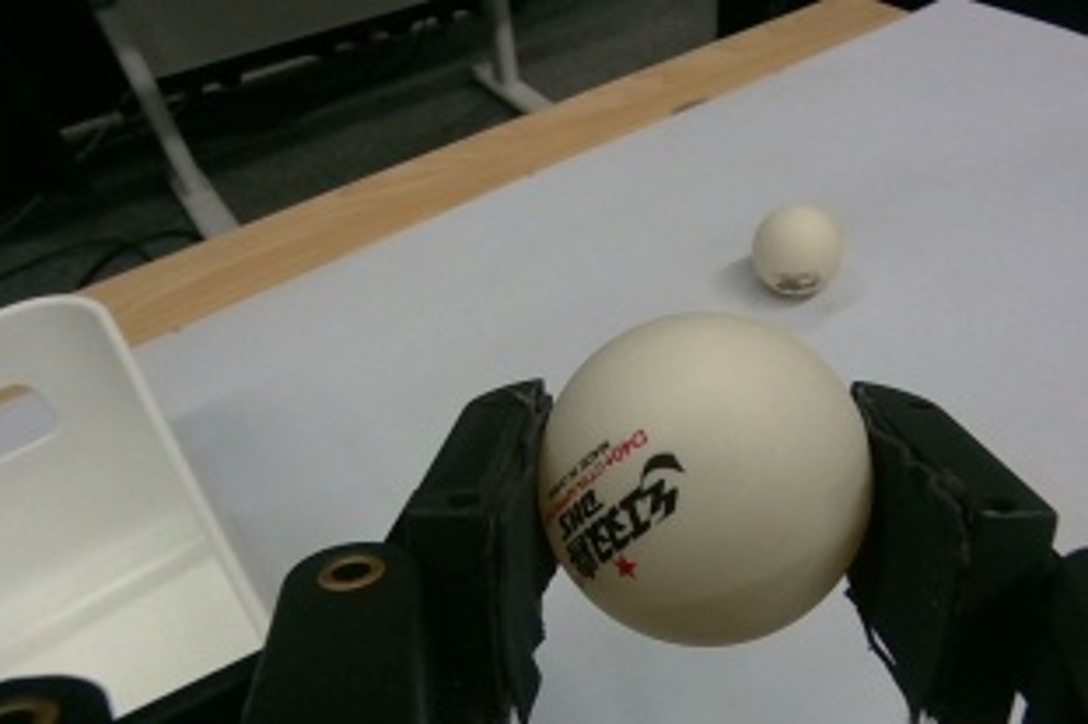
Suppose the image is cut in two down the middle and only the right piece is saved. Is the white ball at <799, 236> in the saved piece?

yes

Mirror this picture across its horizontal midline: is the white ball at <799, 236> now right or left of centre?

right

